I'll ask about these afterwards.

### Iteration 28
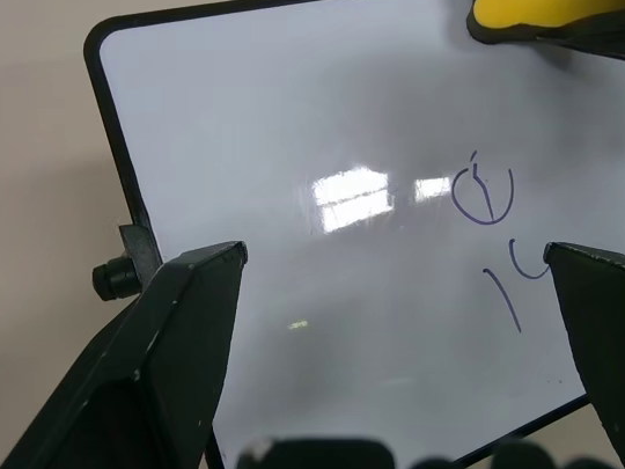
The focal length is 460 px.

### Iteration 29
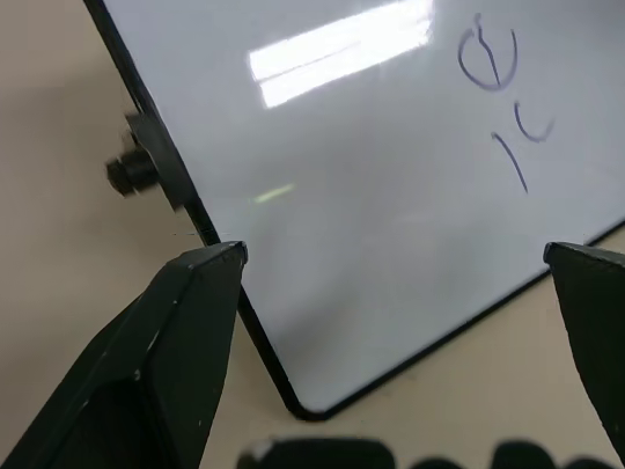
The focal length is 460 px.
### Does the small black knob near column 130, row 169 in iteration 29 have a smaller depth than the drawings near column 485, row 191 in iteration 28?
Yes

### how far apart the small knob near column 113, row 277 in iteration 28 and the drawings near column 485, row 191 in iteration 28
5.8 inches

